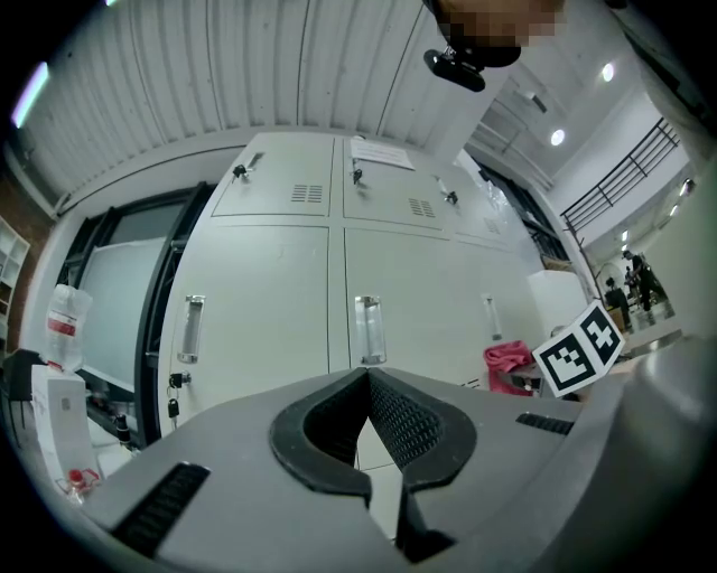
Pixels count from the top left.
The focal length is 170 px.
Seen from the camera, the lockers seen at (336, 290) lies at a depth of 10.9 inches.
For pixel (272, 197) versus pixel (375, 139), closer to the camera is pixel (272, 197).
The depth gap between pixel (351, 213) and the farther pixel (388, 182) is 3.1 inches.
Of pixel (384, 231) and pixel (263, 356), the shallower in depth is pixel (263, 356).
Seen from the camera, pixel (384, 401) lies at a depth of 3.3 inches.
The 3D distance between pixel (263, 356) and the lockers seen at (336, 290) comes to 5.9 inches.
